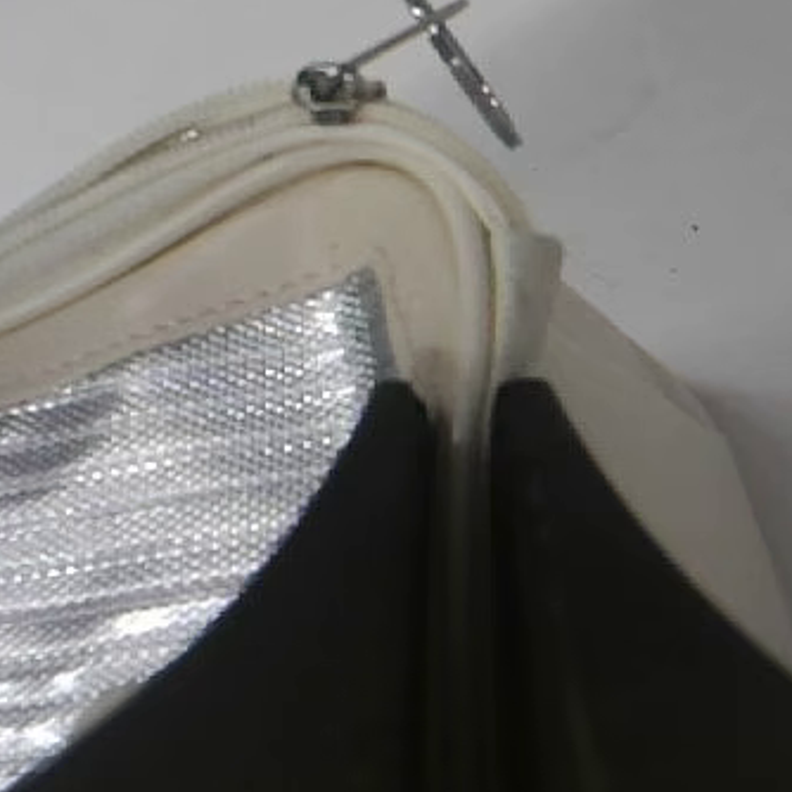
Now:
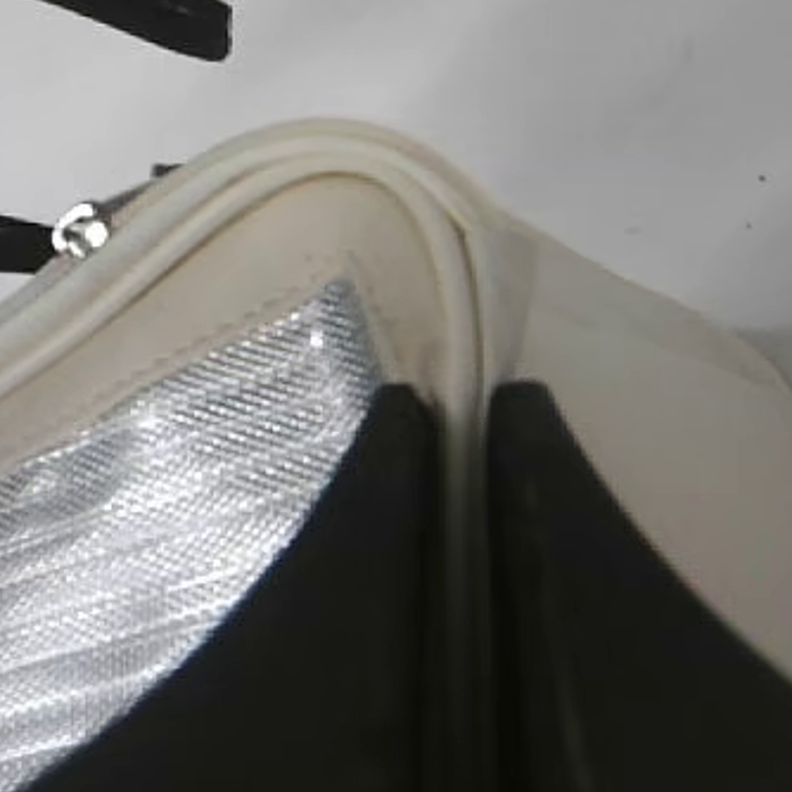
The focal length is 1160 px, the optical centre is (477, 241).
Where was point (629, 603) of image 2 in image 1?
on the gripper
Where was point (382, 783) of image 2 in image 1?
on the gripper
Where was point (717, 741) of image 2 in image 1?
on the gripper
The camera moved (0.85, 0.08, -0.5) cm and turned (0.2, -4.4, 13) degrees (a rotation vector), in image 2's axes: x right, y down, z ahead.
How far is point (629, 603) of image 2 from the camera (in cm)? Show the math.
In image 1: it moves with the camera, so can't triangulate
Estimated depth ~ 7.9 cm
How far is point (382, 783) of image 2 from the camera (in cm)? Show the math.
In image 1: it moves with the camera, so can't triangulate
Estimated depth ~ 6.0 cm
